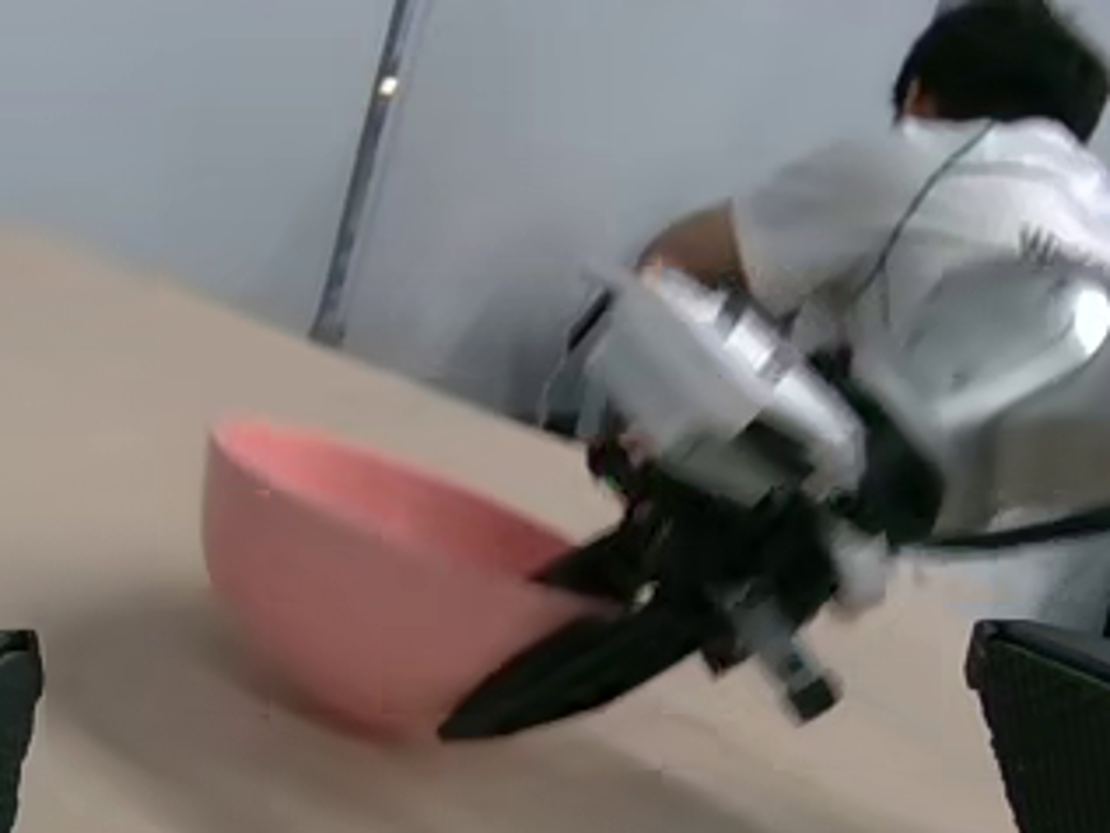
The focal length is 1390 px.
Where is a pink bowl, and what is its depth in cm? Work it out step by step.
Location: (362, 572)
Endpoints: (203, 519), (512, 652)
Size in pixels = sqrt((512 - 203)^2 + (652 - 519)^2) = 336 px
Actual size ≈ 9.5 cm
Depth = focal length * actual size / size in pixels = 1390 * 9.5 / 336 = 39.3 cm
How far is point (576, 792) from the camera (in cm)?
40.9
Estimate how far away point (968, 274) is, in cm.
36.6
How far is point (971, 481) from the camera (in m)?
0.35
